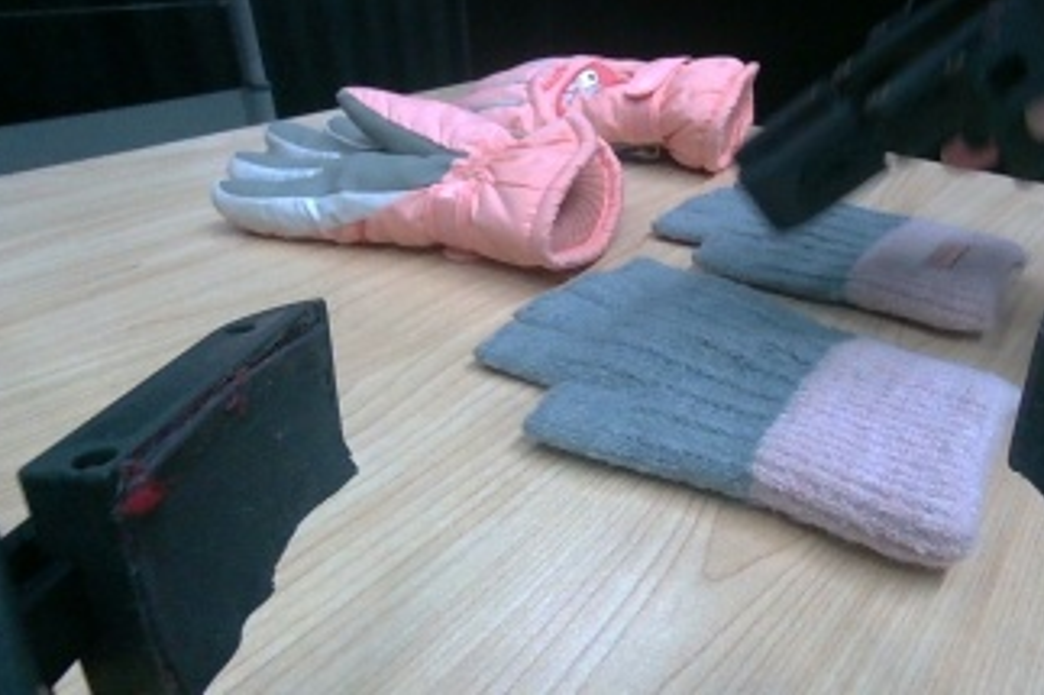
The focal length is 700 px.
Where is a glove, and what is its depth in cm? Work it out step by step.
Position in the image: (712, 395)
Edge pixels: (515, 322), (985, 476)
Span in pixels = √((985 − 515)² + (476 − 322)²) = 495 px
True span ≈ 15.1 cm
Distance from the camera = focal length × true span ÷ span in pixels = 700 × 15.1 ÷ 495 = 21.4 cm
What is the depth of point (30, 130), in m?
1.304
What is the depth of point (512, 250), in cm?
28.3
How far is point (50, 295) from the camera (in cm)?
27.9
